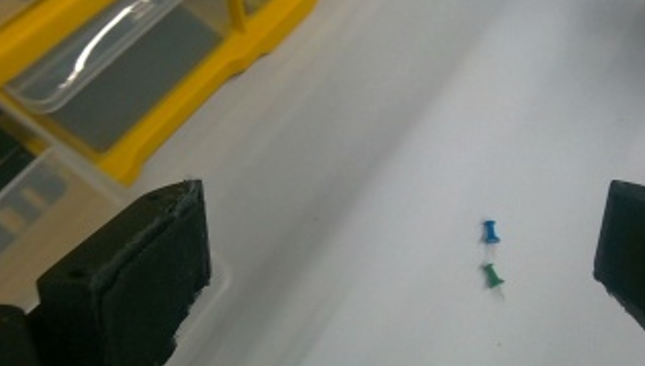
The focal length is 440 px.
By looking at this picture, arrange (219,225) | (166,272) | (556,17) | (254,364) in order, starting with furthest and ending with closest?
(556,17)
(219,225)
(254,364)
(166,272)

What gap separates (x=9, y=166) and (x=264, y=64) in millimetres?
155

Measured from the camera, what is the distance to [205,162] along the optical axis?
0.279m

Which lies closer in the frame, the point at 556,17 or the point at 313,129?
the point at 313,129

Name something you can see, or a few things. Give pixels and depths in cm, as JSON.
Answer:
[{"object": "blue pushpin", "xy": [490, 232], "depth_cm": 26.3}, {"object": "green pushpin", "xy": [490, 275], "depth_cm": 25.7}]

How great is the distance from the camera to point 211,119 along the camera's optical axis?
0.947ft

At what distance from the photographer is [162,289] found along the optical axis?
77 mm

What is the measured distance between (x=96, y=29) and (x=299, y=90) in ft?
0.449

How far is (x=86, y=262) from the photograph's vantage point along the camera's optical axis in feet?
0.216

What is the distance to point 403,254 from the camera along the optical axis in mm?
261

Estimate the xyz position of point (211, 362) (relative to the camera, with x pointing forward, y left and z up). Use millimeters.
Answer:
(239, 57, -94)

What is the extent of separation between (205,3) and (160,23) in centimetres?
3.1

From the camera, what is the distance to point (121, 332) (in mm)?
67

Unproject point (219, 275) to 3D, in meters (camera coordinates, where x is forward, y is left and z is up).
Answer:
(0.255, 0.057, -0.051)

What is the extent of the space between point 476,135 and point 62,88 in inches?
9.17

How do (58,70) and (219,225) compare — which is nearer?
(58,70)

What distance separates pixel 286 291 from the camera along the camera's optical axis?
0.829ft

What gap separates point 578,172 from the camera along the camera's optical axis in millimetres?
282
